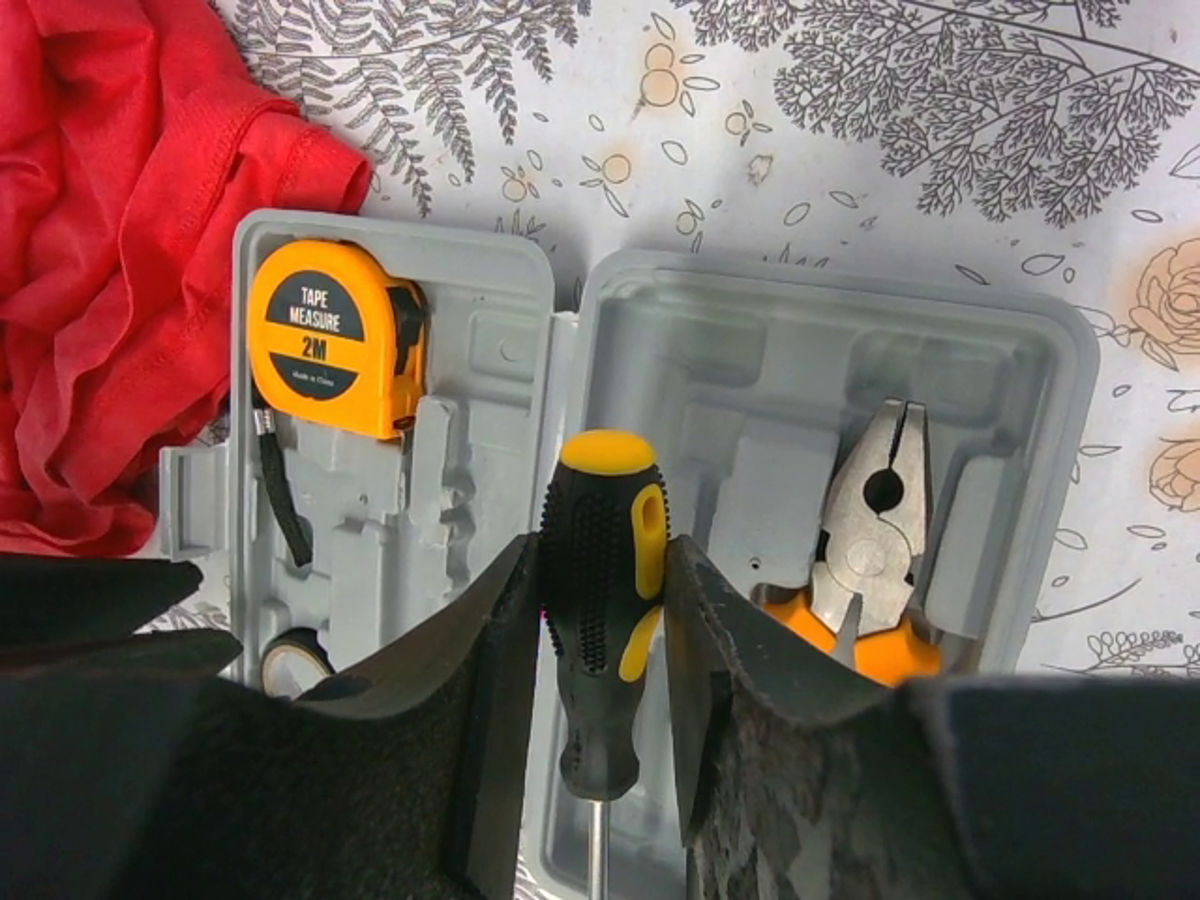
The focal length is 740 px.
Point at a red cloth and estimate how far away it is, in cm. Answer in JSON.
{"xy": [143, 141], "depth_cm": 25.0}
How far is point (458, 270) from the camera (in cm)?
21.1
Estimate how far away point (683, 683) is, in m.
0.10
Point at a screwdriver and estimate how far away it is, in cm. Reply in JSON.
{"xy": [602, 548], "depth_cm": 13.4}
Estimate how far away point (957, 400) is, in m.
0.18
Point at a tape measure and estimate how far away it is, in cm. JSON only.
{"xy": [334, 329], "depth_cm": 22.5}
